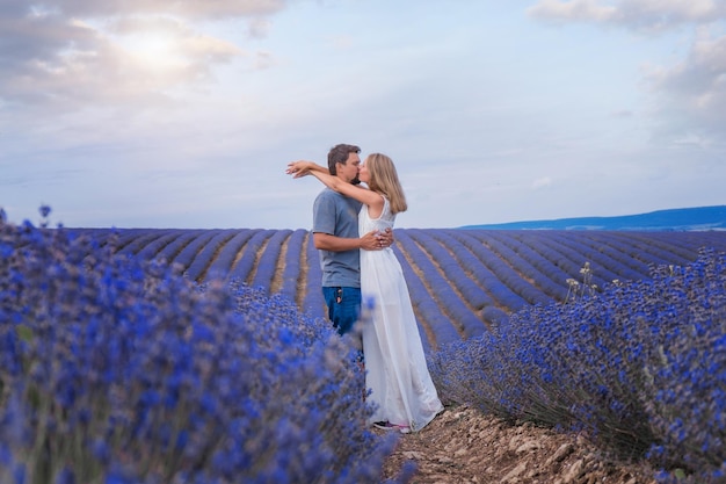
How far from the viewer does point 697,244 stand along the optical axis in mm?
15648

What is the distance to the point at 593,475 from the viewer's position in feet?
10.9

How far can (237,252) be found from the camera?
15.4 m

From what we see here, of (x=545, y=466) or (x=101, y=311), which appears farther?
(x=545, y=466)

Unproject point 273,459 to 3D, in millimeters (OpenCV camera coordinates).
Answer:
(-179, 432, 1500)

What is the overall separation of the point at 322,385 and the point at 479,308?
31.6 feet

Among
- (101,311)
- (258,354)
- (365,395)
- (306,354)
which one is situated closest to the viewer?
(101,311)

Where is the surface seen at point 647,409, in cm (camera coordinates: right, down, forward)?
(93, 54, 245)

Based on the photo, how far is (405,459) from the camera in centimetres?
424

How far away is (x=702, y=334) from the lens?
2.49 metres

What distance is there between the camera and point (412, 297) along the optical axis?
1255 cm

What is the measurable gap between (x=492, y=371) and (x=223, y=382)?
3878mm

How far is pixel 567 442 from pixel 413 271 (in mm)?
10736

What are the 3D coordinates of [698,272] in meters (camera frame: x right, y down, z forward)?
(1.53, 0.14, 3.43)

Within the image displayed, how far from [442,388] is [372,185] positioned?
2.93 metres

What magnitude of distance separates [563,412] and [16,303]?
9.60 ft

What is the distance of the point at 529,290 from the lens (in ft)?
38.9

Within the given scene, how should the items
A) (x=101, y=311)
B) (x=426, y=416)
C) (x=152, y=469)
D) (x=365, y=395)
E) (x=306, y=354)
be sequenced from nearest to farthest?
1. (x=152, y=469)
2. (x=101, y=311)
3. (x=306, y=354)
4. (x=365, y=395)
5. (x=426, y=416)

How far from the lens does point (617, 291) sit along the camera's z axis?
351 centimetres

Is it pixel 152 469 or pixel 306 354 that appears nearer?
pixel 152 469

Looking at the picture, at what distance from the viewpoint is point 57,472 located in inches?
53.6

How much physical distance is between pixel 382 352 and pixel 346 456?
2546 millimetres

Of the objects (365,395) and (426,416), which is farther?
(426,416)
